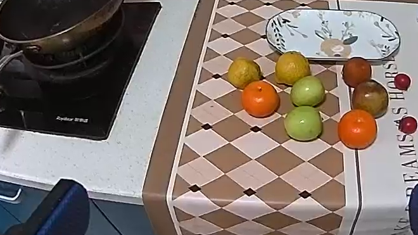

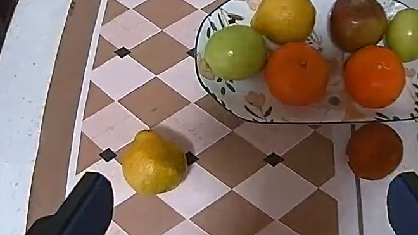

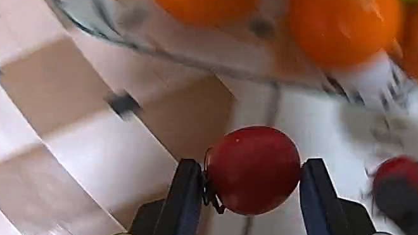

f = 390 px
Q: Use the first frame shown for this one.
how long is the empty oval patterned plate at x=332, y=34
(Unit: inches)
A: A ruler laid along the empty oval patterned plate at x=332, y=34 would read about 11.3 in.
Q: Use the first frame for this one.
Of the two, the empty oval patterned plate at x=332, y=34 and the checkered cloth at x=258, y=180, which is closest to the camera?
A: From the camera's viewpoint, the closer of the empty oval patterned plate at x=332, y=34 and the checkered cloth at x=258, y=180 is the checkered cloth.
